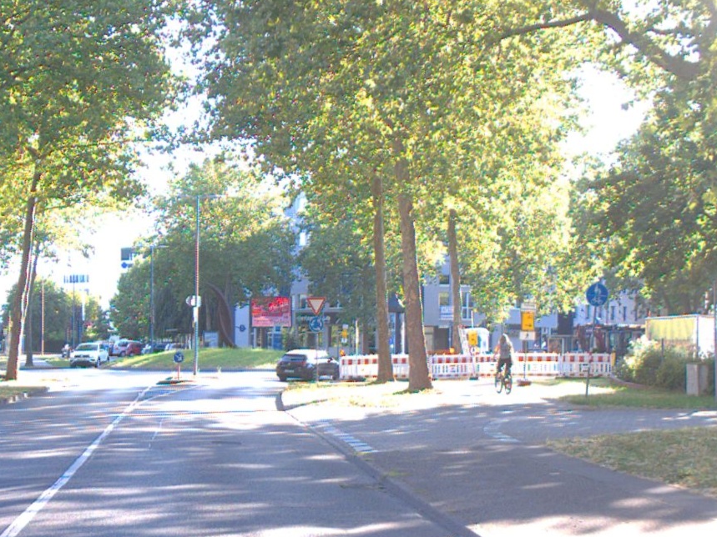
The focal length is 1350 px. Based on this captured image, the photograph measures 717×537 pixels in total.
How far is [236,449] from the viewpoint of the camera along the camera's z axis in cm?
1984

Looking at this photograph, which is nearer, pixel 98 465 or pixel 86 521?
pixel 86 521

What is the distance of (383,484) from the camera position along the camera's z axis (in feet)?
53.0

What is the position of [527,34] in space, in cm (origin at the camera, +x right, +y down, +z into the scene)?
(289, -385, 2394)

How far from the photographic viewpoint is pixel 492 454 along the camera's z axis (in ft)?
62.0

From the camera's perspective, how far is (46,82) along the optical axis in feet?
130

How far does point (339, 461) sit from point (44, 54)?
20789mm

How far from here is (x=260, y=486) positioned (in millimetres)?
15021

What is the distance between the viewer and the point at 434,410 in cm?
3045

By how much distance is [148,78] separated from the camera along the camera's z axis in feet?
117

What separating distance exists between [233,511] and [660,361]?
34321 millimetres

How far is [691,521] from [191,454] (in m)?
8.88

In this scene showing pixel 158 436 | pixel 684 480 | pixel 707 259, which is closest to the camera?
pixel 684 480

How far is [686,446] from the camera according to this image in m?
18.1

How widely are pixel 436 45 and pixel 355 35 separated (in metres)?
4.39

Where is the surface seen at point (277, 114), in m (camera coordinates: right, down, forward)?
(-2.46, -4.42, 40.91)

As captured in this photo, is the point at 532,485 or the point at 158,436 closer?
the point at 532,485

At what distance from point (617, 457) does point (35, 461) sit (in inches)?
296

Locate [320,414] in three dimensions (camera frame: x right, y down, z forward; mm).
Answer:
(-881, 3167, 30757)

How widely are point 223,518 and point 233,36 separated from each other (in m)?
8.35

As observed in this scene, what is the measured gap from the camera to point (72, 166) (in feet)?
152

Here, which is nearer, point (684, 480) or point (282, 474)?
point (684, 480)

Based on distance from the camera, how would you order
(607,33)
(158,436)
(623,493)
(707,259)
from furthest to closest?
(707,259) → (607,33) → (158,436) → (623,493)
